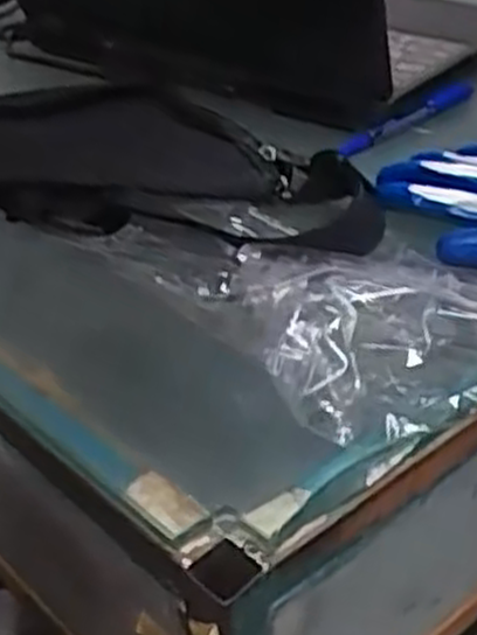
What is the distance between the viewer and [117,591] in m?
0.419

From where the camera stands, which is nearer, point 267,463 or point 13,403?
point 13,403

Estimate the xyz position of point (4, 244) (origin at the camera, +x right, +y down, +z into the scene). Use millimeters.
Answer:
(-138, -43, 552)

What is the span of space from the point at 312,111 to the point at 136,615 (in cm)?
39.1

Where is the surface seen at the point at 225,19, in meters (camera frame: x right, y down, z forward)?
(-0.011, -0.219, 0.722)

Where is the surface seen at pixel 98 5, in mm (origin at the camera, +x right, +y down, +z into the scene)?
(-109, -241, 753)

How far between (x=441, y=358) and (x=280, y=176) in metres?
0.196

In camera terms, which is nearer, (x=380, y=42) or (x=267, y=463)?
(x=267, y=463)

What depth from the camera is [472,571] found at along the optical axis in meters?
0.516

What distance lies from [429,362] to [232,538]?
12.1 centimetres

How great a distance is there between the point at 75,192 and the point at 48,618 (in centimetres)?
24.9

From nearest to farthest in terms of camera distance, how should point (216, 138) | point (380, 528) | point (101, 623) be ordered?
point (380, 528) < point (101, 623) < point (216, 138)

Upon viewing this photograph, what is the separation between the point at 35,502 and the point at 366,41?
39.4 cm

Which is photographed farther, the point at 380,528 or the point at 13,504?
the point at 13,504

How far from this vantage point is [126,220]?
1.731ft

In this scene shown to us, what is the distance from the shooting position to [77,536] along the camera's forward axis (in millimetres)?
431

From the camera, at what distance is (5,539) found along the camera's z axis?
53.4 cm

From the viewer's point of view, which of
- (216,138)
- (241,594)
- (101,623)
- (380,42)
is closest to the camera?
(241,594)

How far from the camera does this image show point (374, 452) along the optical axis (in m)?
0.395

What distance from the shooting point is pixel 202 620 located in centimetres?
35.9

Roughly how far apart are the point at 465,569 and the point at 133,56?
0.473 metres

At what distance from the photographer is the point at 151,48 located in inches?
29.45

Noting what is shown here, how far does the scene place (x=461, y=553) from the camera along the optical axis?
494 mm
